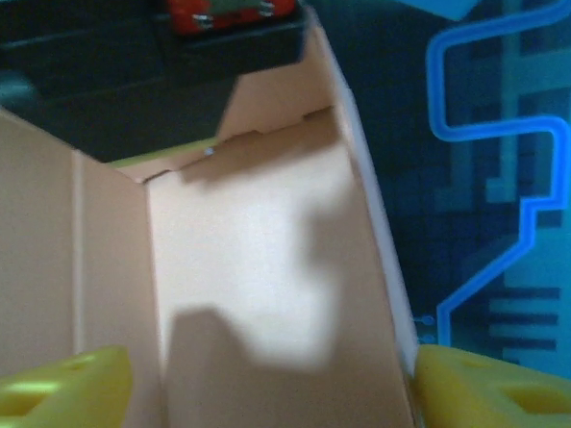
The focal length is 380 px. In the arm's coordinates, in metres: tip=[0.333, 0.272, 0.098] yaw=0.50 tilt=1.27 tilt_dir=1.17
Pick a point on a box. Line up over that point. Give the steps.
Box: pixel (57, 270)
Where the gripper would land: (56, 348)
Gap right in the picture ≈ 0.001 m
Gap up in the picture ≈ 0.025 m
Picture right, in the arm's axes = (cos(yaw), sin(yaw)) = (cos(0.50), sin(0.50)) = (0.878, 0.479)
Picture up, in the arm's axes = (-sin(yaw), cos(yaw)) = (-0.479, 0.878)
Move = gap right × picture right + gap up × picture up = 0.001 × (0.878, 0.479) + 0.025 × (-0.479, 0.878) = (-0.011, 0.022) m
New position = tip + move = (0.333, 0.272) + (-0.011, 0.022) = (0.322, 0.294) m
Length of the move = √((-0.011)² + 0.022²) = 0.025 m
Already lined up (within 0.02 m)? 0.025 ≥ 0.02, so no
